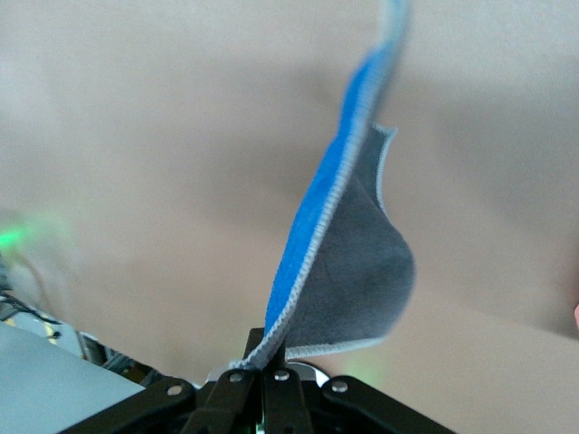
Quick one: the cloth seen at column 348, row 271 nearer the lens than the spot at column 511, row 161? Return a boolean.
true

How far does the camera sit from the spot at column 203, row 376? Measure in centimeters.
Measured from the camera, the spot at column 203, row 376 is 85.1 cm away.

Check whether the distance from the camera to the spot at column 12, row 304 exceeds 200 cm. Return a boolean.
false

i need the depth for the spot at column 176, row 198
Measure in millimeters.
The camera is separated from the spot at column 176, row 198 by 640 mm.

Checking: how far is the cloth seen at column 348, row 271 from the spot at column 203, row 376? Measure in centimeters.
Measured point to point, the cloth seen at column 348, row 271 and the spot at column 203, row 376 are 78.4 cm apart.

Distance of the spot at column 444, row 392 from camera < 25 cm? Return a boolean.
false

